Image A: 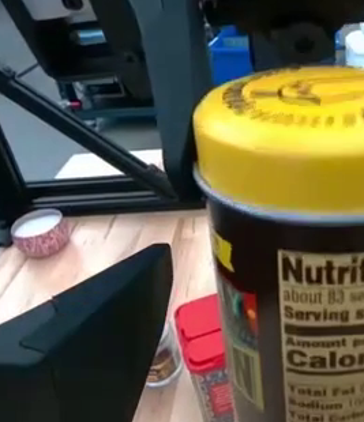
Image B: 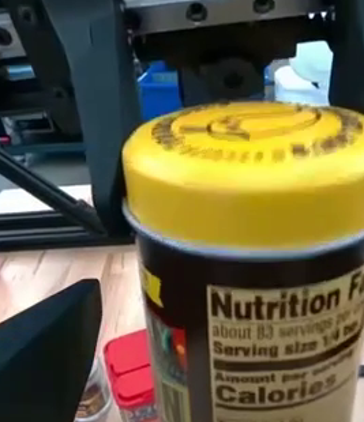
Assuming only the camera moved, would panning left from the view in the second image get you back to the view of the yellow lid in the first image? Yes
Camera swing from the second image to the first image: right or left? Left
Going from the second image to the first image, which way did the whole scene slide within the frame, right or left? Right
